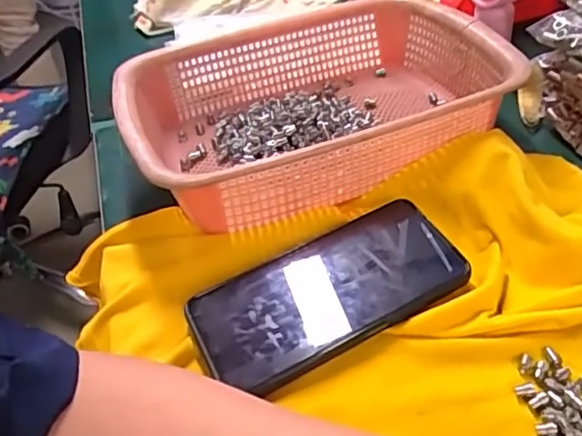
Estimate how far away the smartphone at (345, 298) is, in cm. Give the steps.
Edge pixels: (203, 361), (446, 239)
Real size across the view ≈ 16.3 cm
Size in pixels = √((446 − 203)² + (361 − 239)²) = 272 px
Focal length ≈ 590 px
Depth = focal length × real size / size in pixels = 590 × 16.3 / 272 = 35.4 cm
